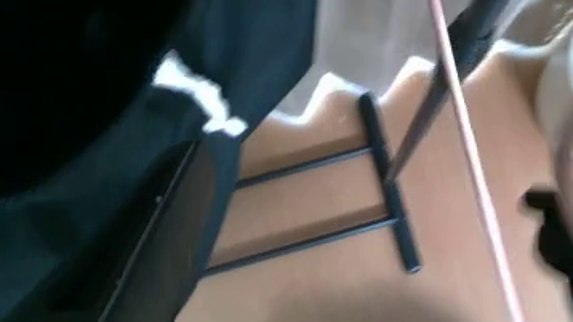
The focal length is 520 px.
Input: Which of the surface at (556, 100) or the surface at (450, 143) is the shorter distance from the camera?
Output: the surface at (556, 100)
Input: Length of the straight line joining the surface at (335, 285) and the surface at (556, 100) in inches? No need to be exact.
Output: Approximately 24 inches.
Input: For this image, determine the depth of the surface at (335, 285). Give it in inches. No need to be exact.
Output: Depth: 45 inches.
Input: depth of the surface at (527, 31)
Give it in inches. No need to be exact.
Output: 42 inches.
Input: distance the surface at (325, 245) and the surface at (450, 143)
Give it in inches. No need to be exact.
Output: Approximately 14 inches.
